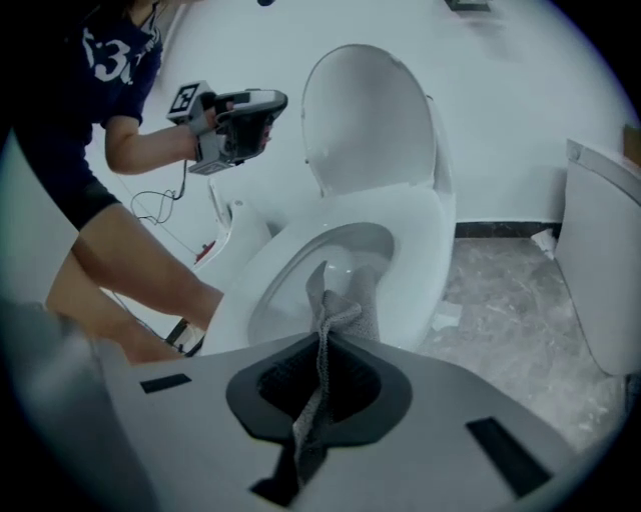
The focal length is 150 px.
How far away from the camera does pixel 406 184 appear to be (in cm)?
26.5

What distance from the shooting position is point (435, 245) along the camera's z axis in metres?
0.145

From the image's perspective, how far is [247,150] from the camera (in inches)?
8.04

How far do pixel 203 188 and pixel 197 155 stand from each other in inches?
46.84

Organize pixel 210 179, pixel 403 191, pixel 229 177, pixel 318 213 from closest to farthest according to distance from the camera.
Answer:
pixel 403 191
pixel 318 213
pixel 210 179
pixel 229 177

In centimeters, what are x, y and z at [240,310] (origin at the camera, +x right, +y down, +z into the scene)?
(-13.6, 8.6, 22.3)

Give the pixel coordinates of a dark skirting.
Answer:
[501, 229]

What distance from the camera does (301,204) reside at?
100.3 cm

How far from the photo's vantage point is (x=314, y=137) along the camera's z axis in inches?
15.15

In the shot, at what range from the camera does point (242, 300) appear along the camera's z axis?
0.788 ft

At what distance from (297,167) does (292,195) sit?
0.197 meters

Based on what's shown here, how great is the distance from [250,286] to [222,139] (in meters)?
0.248

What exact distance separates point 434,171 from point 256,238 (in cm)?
97.1

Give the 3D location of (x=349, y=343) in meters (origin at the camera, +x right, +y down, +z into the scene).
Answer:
(0.015, 0.052, 0.085)

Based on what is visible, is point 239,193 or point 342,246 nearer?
point 342,246

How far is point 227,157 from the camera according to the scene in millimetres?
191

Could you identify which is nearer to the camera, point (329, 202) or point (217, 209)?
point (329, 202)

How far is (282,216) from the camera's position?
1.135 meters
